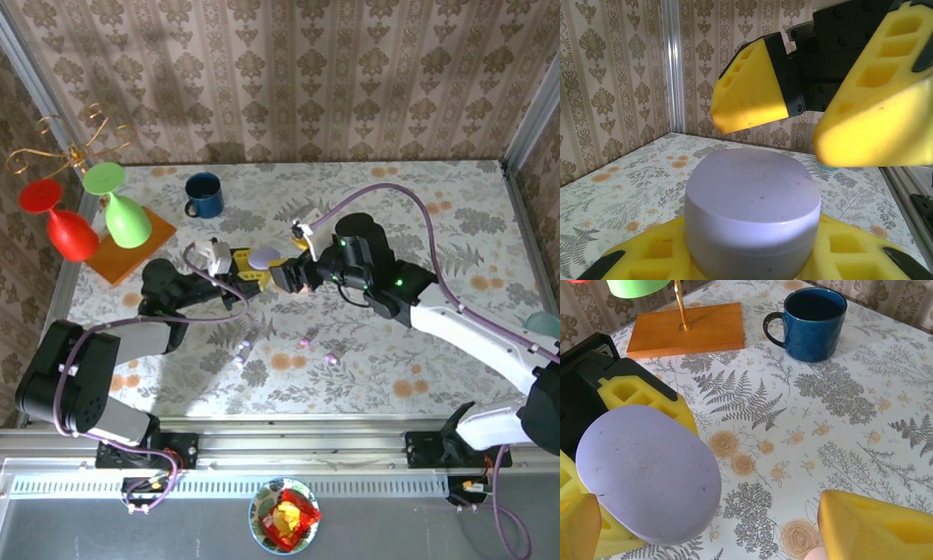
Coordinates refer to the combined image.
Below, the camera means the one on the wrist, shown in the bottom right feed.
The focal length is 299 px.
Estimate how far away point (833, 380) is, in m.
0.447
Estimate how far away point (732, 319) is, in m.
0.554
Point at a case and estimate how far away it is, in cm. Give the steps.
Location: (650, 469)
Endpoints: (594, 421), (708, 525)
Apparent size = √((708 − 594)² + (525 − 421)²) = 154 px
Physical size ≈ 5.7 cm
Depth = focal length × physical size / apparent size = 299 × 5.7 / 154 = 11.1 cm
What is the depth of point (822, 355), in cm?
46.1
